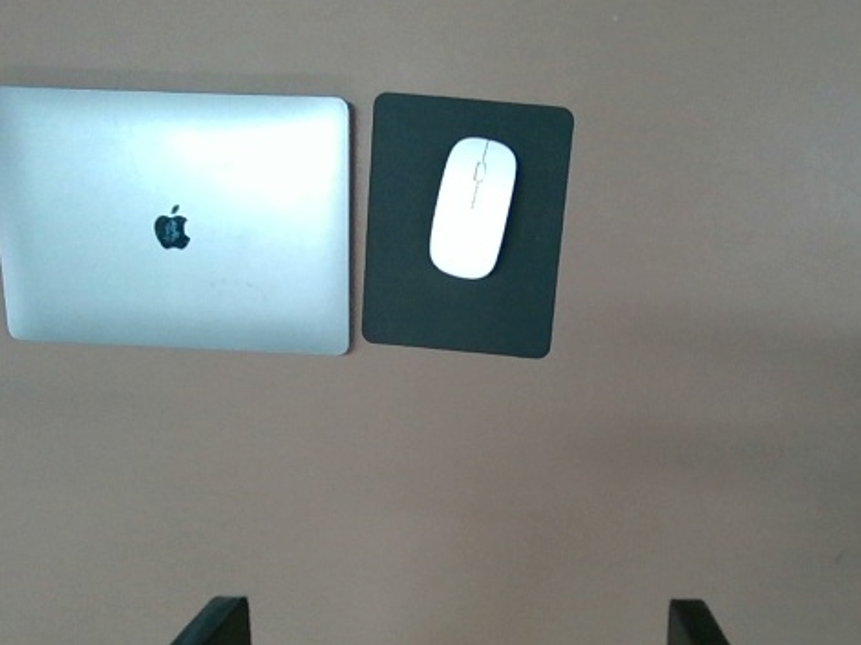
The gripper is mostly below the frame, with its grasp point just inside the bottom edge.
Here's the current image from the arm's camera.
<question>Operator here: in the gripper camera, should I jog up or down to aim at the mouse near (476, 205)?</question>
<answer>Up</answer>
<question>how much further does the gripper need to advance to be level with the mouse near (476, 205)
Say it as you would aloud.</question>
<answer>Seventeen inches</answer>
